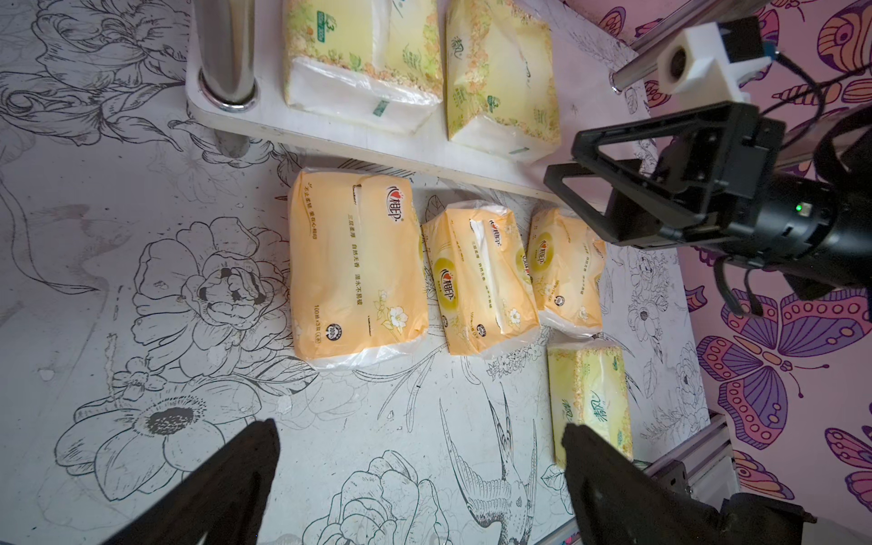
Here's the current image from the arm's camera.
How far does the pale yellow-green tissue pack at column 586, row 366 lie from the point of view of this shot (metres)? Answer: 0.340 metres.
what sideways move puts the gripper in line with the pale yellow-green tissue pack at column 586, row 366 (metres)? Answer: Right: 0.182 metres.
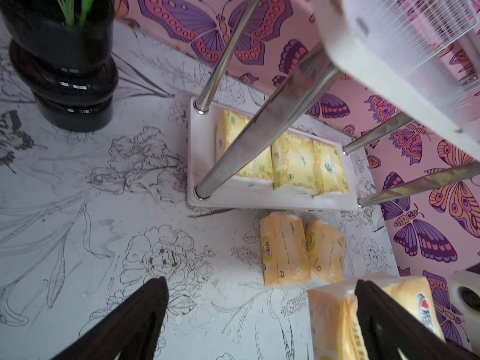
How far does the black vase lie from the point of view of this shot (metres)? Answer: 0.211 metres.
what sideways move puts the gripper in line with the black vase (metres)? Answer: Left: 0.212 metres.
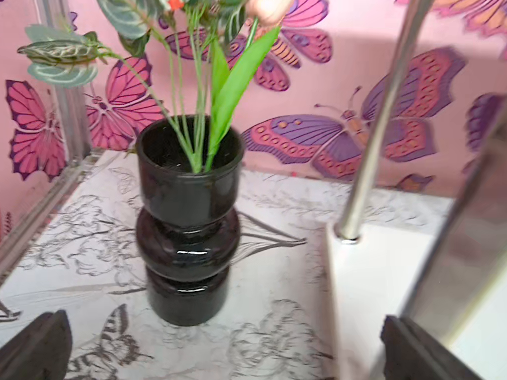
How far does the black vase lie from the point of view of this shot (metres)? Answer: 0.273 metres.
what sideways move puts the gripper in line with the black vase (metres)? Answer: Left: 0.033 metres.
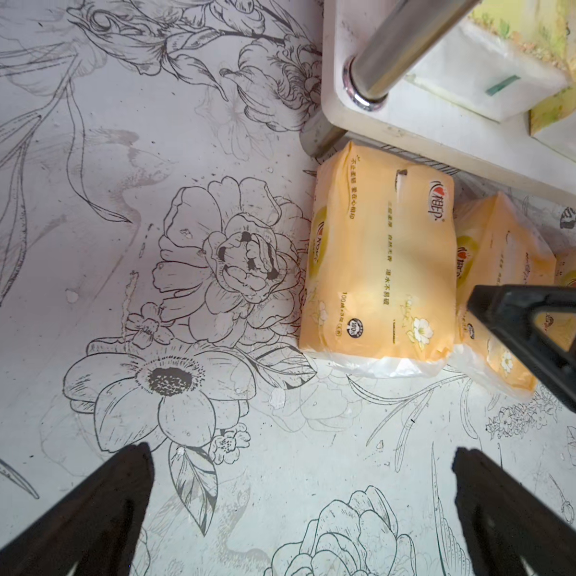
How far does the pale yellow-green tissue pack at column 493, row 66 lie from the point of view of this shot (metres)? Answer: 0.177 metres.
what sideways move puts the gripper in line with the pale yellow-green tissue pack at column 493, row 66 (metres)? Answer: Right: 0.104 metres.
